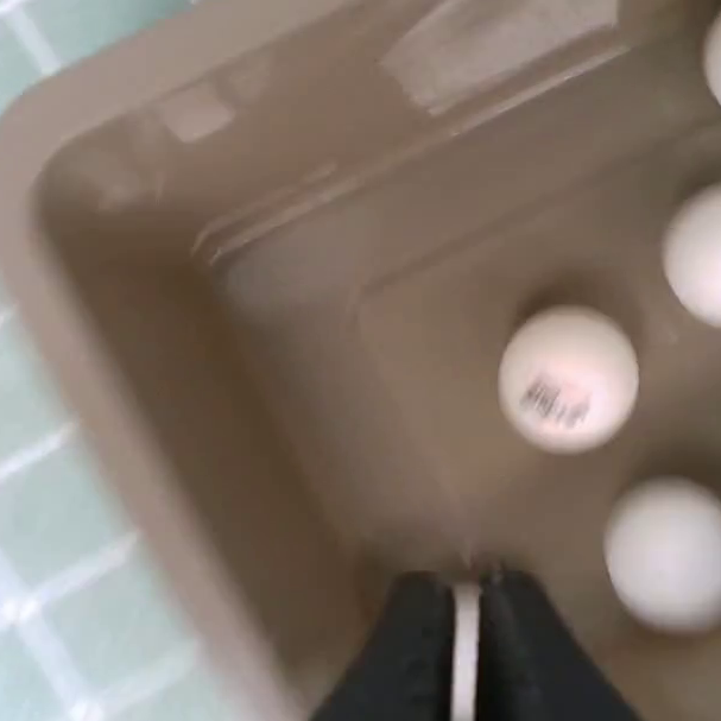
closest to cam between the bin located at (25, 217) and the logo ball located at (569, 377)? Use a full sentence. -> Of the logo ball located at (569, 377) and the bin located at (25, 217), the one nearer the lens is the bin.
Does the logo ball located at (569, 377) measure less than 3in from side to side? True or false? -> true
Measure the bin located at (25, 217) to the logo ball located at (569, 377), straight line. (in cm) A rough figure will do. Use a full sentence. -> The actual distance between the bin located at (25, 217) and the logo ball located at (569, 377) is close to 14cm.
